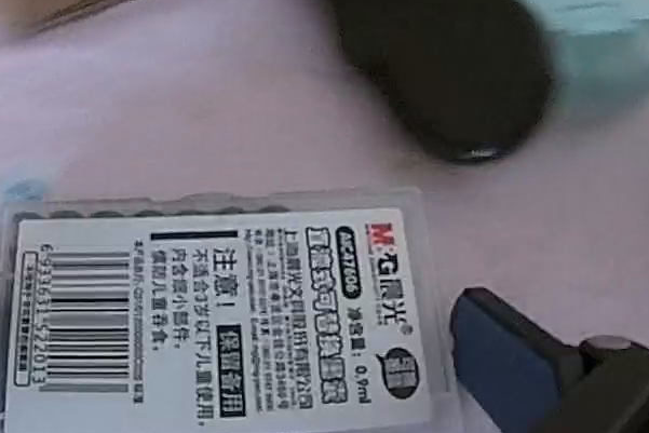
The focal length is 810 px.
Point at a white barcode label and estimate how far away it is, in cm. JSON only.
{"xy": [176, 324], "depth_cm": 13.9}
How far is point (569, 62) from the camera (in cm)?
17.1
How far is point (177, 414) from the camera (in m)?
0.13
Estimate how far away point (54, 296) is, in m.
0.14
